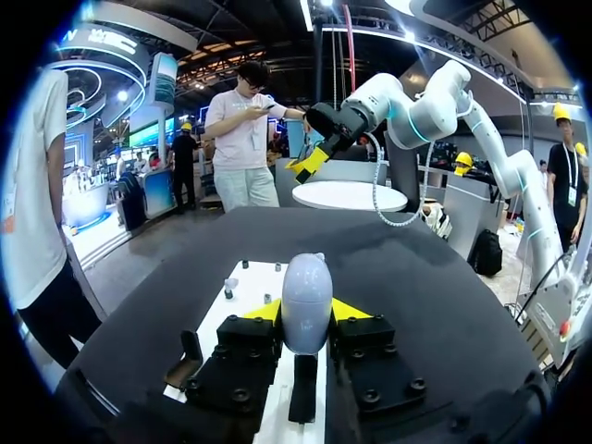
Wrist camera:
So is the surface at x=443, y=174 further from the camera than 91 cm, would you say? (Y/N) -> Y
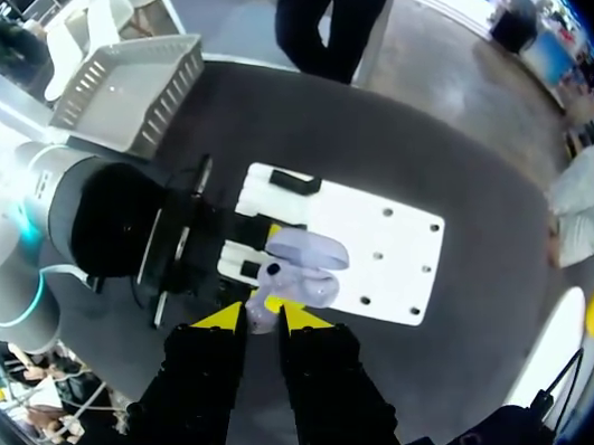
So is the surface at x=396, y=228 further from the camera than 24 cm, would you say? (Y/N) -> Y
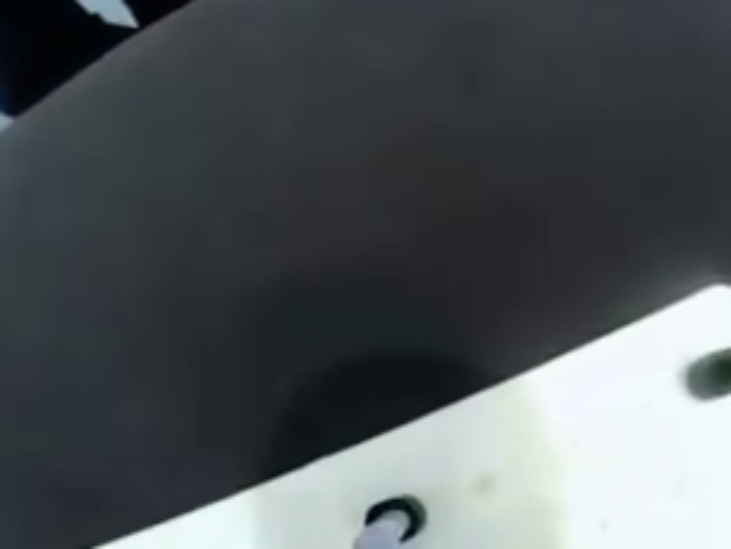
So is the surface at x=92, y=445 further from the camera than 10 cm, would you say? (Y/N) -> Y
